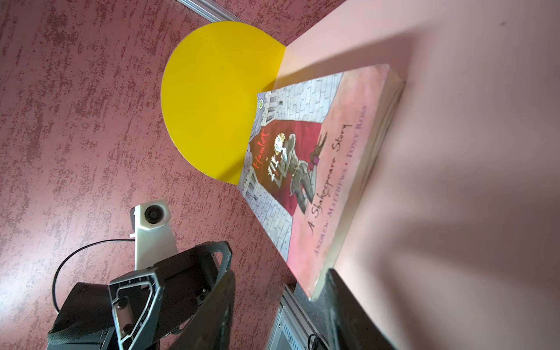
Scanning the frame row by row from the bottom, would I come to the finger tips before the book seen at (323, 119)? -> yes
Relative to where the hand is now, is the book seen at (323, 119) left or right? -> right
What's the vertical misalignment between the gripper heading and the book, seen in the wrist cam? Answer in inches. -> 2.1in up
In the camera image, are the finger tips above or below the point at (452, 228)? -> below
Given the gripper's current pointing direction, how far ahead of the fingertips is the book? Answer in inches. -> approx. 3.2in
